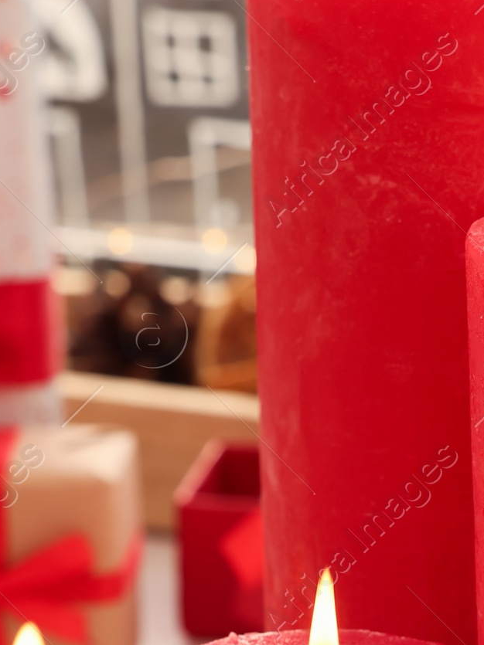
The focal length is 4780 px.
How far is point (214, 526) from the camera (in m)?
1.131
